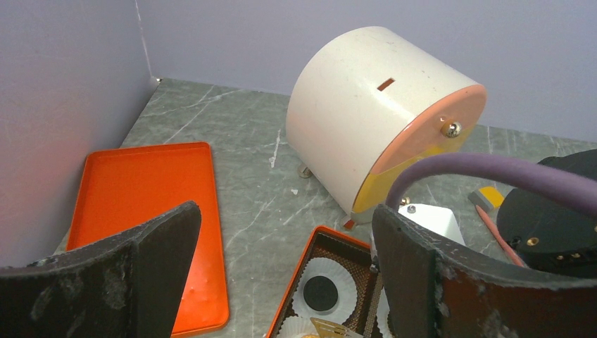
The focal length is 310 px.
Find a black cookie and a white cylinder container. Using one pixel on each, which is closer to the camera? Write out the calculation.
Black cookie: pixel (321, 293), depth ≈ 41.3 cm
White cylinder container: pixel (373, 112), depth ≈ 34.3 cm
Compare the depths: 34.3 < 41.3
Closer to the camera: white cylinder container
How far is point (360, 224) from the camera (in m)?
0.494
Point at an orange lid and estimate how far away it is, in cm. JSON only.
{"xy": [148, 205], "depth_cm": 47.8}
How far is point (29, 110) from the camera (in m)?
0.378
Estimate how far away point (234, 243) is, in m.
0.457
